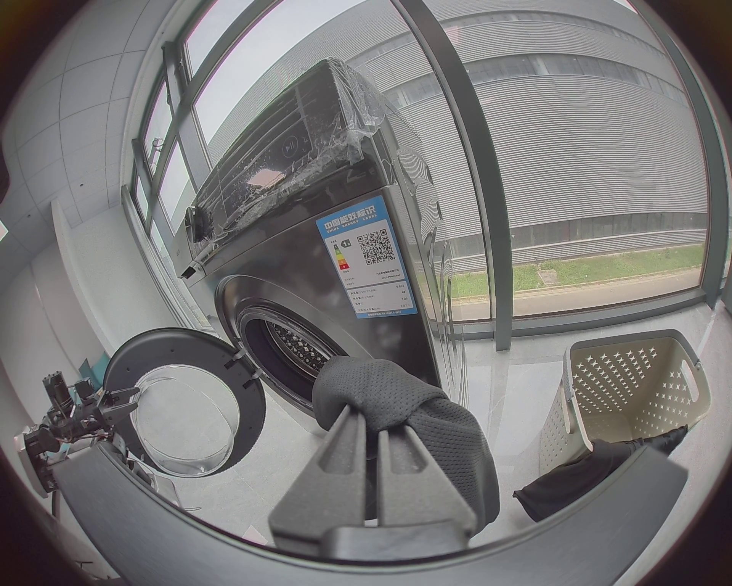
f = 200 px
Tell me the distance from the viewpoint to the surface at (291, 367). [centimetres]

52.9

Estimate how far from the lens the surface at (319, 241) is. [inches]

7.2

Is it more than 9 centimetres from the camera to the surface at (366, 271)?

yes

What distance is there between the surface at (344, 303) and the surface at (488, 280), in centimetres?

73.1

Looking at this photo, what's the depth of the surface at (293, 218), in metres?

0.178

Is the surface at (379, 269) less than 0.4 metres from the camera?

yes

